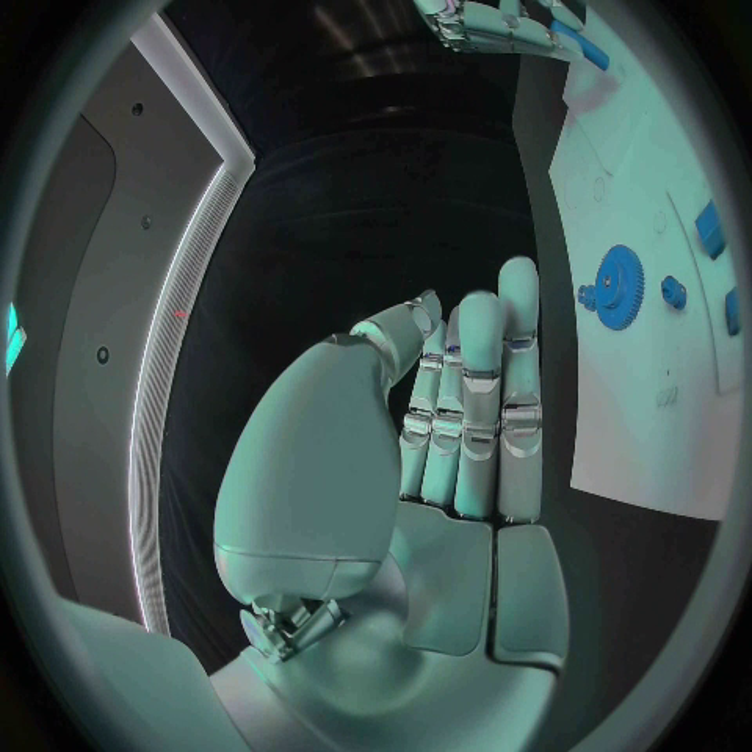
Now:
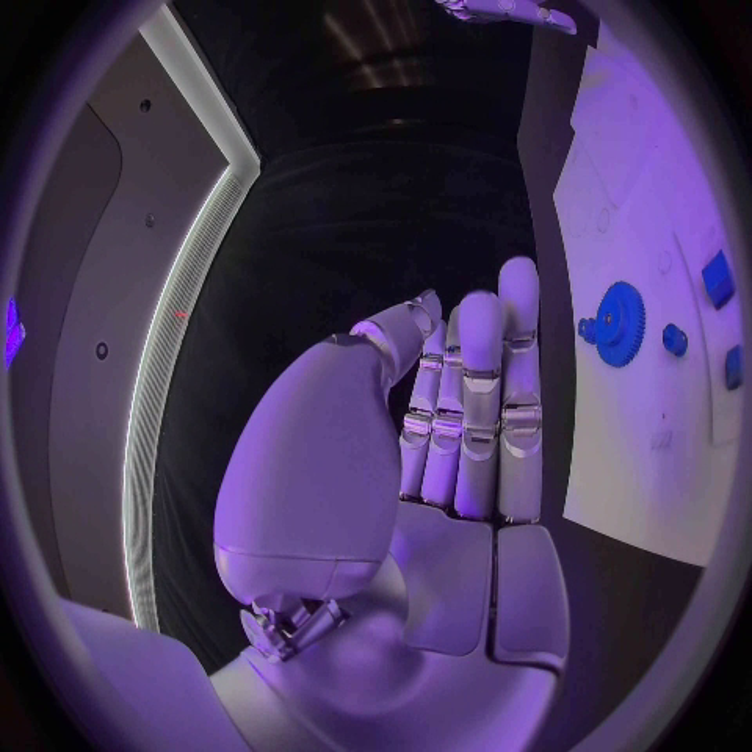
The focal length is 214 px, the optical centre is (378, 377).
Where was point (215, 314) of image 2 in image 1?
[214, 311]
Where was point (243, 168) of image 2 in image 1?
[238, 164]
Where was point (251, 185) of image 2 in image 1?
[246, 181]
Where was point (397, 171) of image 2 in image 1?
[392, 159]
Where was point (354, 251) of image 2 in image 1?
[352, 240]
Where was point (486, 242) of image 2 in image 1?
[484, 225]
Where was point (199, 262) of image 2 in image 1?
[197, 261]
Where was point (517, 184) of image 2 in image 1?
[514, 167]
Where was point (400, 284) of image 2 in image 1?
[399, 270]
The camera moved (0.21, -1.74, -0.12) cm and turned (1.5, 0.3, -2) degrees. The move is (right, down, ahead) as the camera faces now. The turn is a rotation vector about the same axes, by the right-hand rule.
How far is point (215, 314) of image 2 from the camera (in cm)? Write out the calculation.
In image 1: (214, 311)
Lens distortion: too large to triangulate
Depth ~ 101.3 cm
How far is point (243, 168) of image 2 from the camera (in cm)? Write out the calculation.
In image 1: (238, 164)
Lens distortion: too large to triangulate
Depth ~ 109.8 cm
